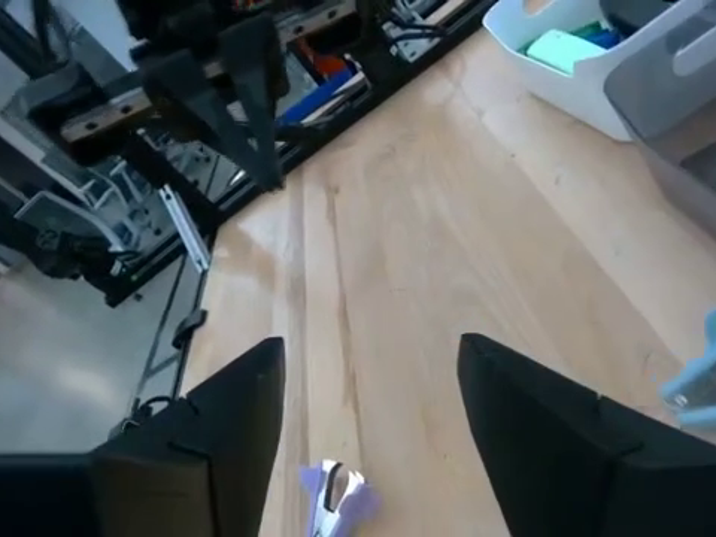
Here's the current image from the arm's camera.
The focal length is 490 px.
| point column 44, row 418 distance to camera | 3.029 m. |
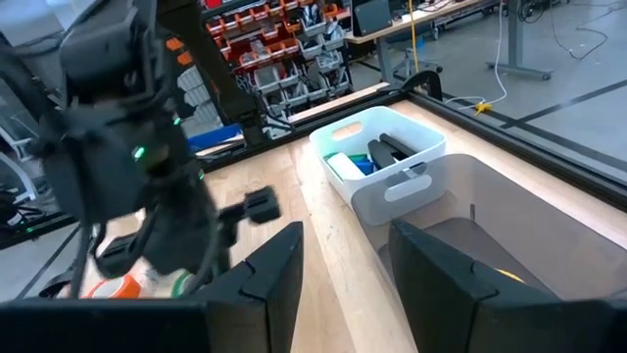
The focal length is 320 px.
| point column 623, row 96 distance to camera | 2.111 m. |
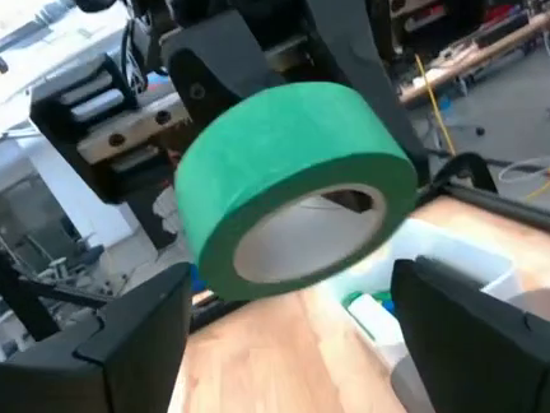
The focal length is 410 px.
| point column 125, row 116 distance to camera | 0.167 m. |
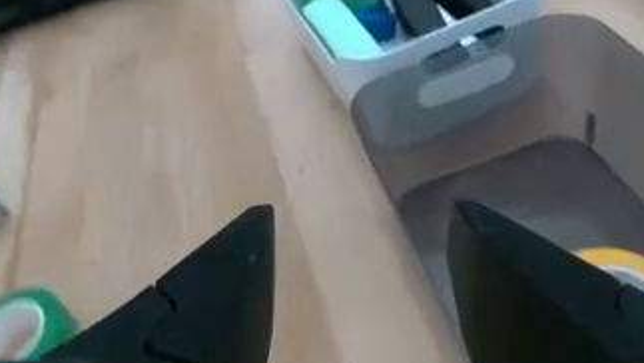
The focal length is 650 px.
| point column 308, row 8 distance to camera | 0.459 m. |
